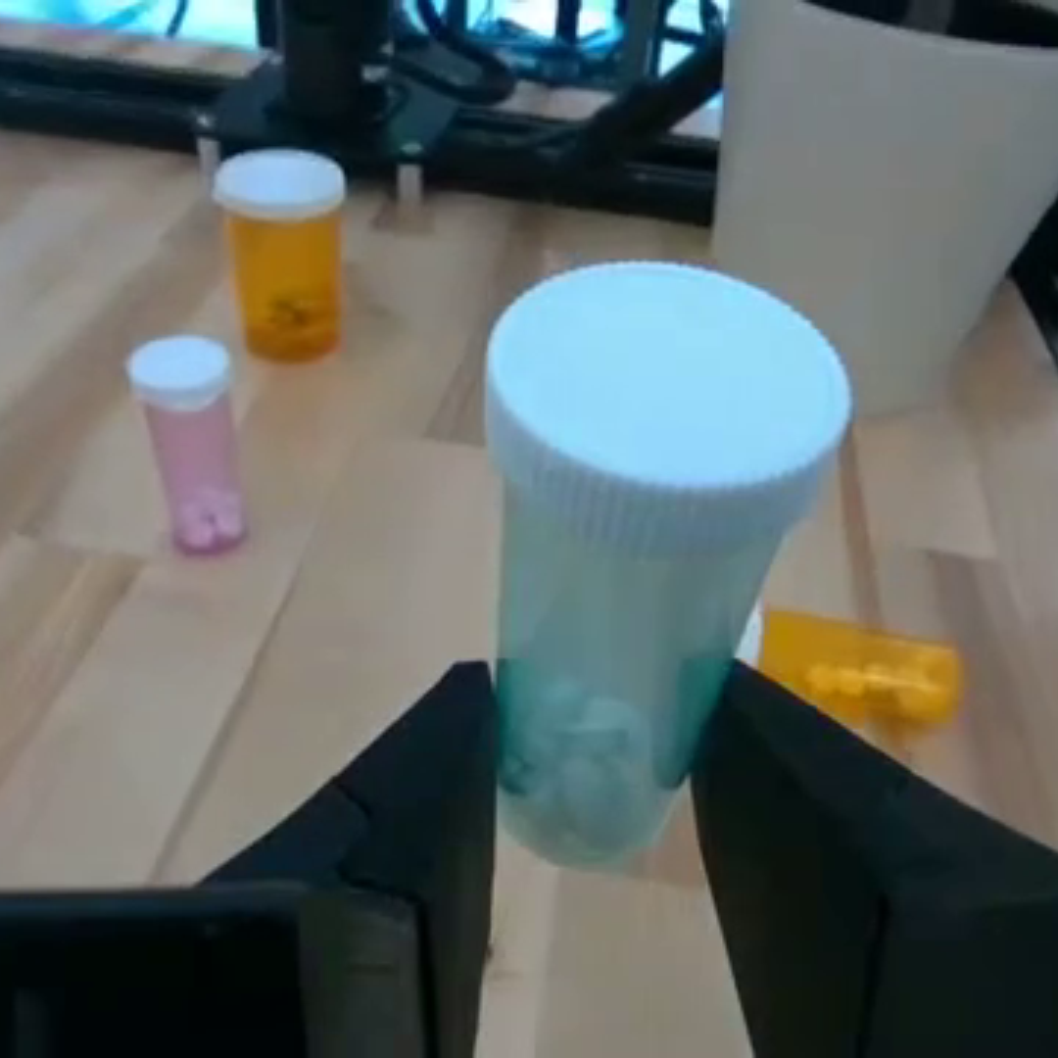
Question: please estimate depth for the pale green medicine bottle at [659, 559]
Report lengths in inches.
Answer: 2.7 in.

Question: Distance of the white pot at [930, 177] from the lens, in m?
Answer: Estimated at 0.296 m.

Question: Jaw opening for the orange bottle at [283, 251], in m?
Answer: Probably around 0.039 m.

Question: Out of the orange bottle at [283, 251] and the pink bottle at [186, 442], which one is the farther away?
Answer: The orange bottle is more distant.

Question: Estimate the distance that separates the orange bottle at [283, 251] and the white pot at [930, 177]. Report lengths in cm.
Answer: About 21.7 cm.

